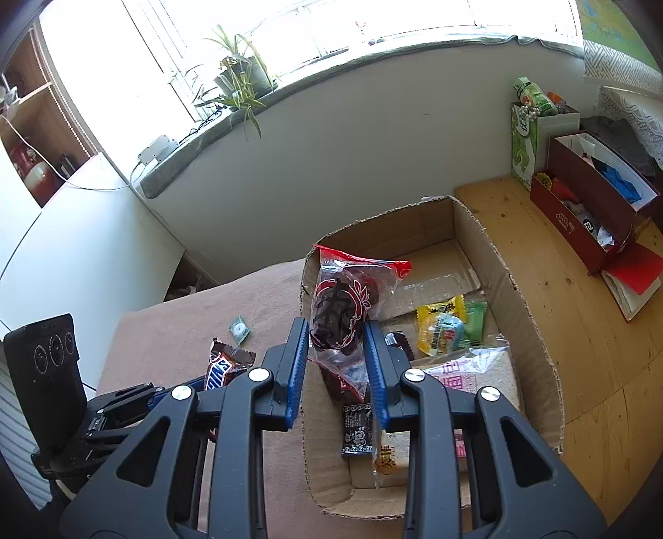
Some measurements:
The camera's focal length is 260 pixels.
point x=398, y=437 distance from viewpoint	5.5 inches
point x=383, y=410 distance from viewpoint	2.6 inches
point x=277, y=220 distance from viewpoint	30.8 inches
